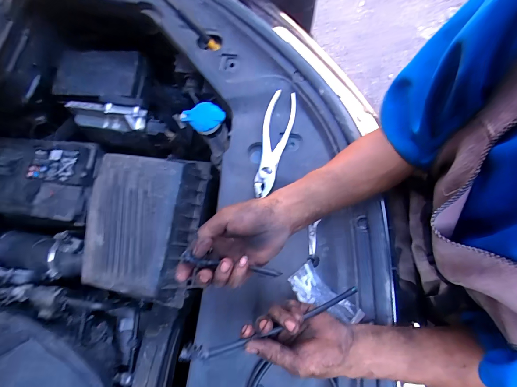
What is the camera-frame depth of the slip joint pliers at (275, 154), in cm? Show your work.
Edges: (281, 90), (255, 196)
Actual size parallel to the image plane: about 18.7 cm
Size in the image = sqrt((281 - 255)^2 + (196 - 90)^2) = 109 px
Focal length: about 290 px
Distance from the camera = focal length * actual size / size in the image = 290 * 18.7 / 109 = 49.8 cm
